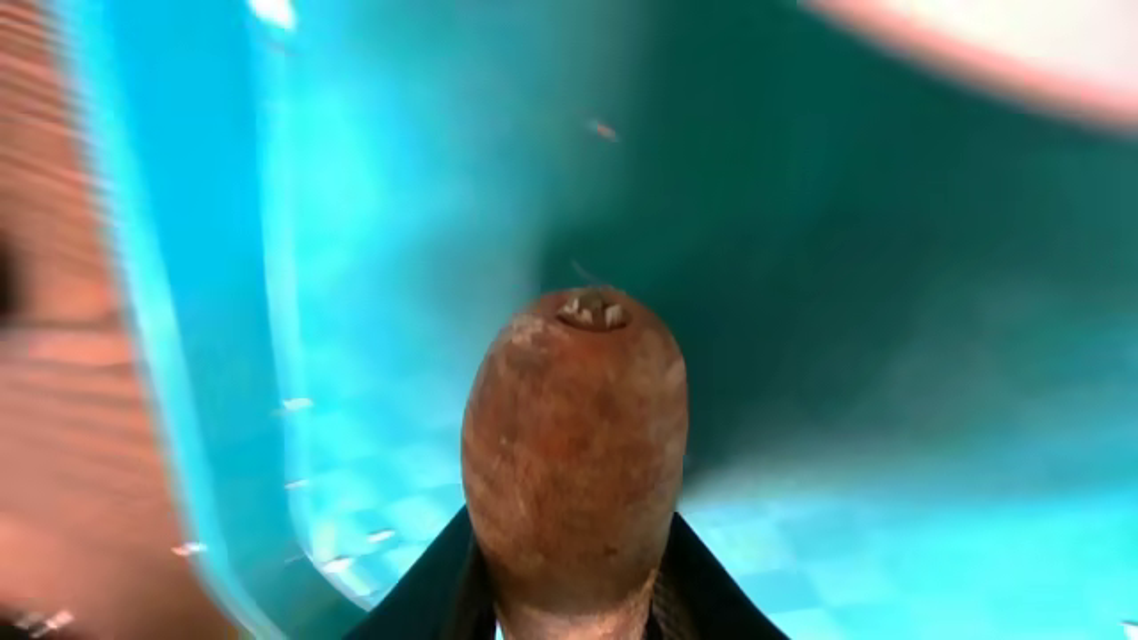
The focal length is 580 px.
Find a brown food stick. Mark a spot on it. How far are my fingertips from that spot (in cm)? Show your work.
Where the fingertips would meet: pixel (565, 525), depth: about 9.5 cm
Brown food stick: pixel (575, 425), depth: about 6.5 cm
Forward = object depth - fingertip depth = 6.5 - 9.5 = -3.0 cm
Right of the fingertips: about 0.1 cm
Down from the fingertips: about -2.2 cm
Distance = sqrt(forward^2 + right^2 + down^2) = sqrt((-3.0)^2 + 0.1^2 + (-2.2)^2) = 3.7 cm
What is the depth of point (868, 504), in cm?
9.7
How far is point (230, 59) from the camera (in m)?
0.085
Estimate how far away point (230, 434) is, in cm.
11.7
